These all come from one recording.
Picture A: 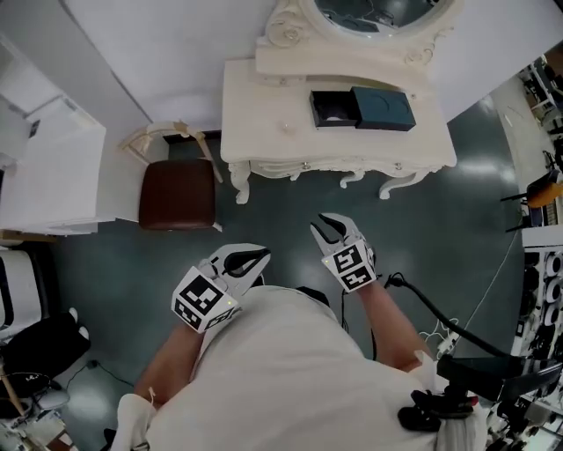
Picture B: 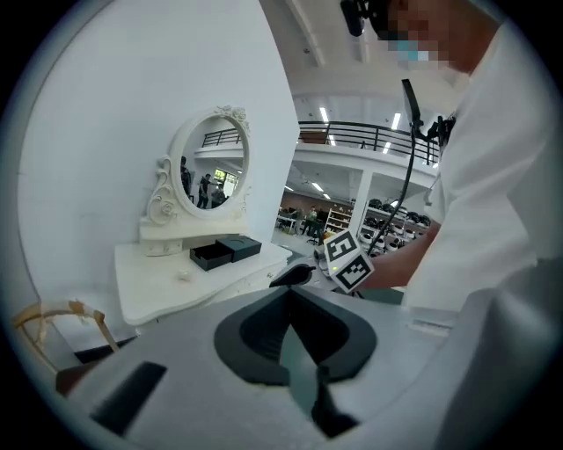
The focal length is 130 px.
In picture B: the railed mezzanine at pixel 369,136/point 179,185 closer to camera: point 179,185
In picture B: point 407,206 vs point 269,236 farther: point 407,206
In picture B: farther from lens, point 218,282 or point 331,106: point 331,106
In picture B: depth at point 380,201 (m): 2.74
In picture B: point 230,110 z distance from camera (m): 0.65
